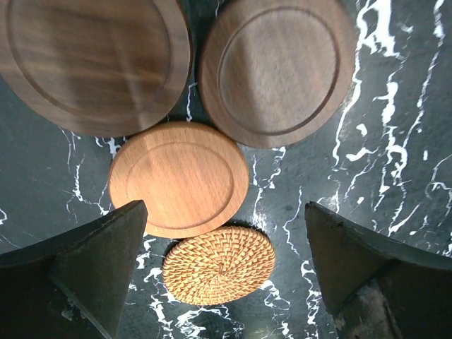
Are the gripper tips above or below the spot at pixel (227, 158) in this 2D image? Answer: The gripper tips appear below the spot at pixel (227, 158) in the 2D image.
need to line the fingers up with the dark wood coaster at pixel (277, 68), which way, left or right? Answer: I'd say right.
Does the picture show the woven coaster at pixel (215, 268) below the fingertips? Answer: Yes.
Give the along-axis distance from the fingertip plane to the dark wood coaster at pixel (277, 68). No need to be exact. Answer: 0.06m along the approach axis.
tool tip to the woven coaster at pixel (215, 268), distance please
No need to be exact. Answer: Close to 0.10m.
